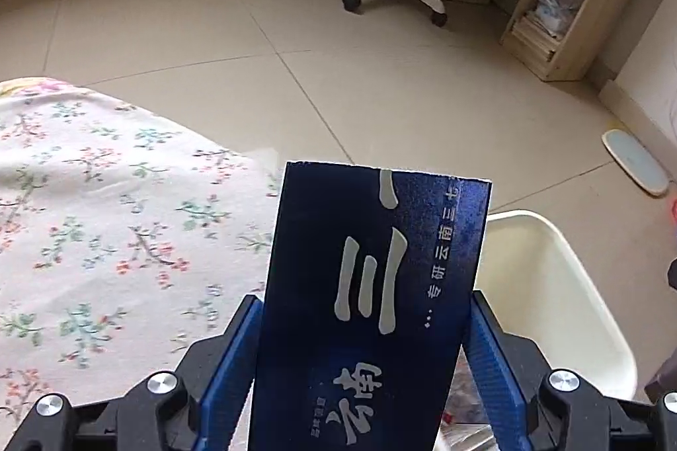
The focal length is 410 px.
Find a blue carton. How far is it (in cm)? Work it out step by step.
Position in the image: (373, 264)
Opposite edges: (263, 317), (459, 347)
Span in the image = sqrt((459 - 263)^2 + (347 - 317)^2) = 198 px
Physical span: about 5.6 cm
Distance = focal length * physical span / span in the image = 410 * 5.6 / 198 = 11.6 cm
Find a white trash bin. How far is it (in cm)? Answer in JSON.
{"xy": [535, 282], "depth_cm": 41.3}
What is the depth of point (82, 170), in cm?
28.7
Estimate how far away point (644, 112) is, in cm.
122.0
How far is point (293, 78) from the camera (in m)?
0.913
